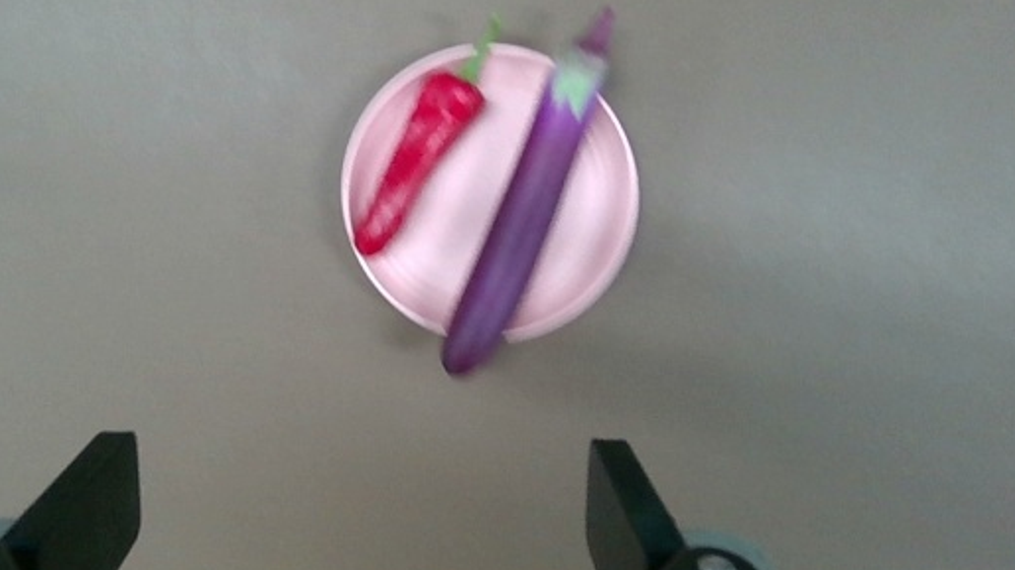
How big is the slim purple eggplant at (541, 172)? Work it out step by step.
True span ≈ 27.0 cm
Edge pixels: (461, 373), (607, 8)
Span in the image = √((607 - 461)² + (373 - 8)²) = 393 px
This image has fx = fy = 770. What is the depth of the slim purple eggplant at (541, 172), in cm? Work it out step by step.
Distance = focal length · true span / span in the image = 770 · 27.0 / 393 = 52.9 cm
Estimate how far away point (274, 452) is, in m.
0.558
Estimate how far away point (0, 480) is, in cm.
56.1
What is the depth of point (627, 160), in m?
0.512
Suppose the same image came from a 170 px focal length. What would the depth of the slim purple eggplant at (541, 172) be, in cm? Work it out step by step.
Distance = focal length · true span / span in the image = 170 · 27.0 / 393 = 11.7 cm
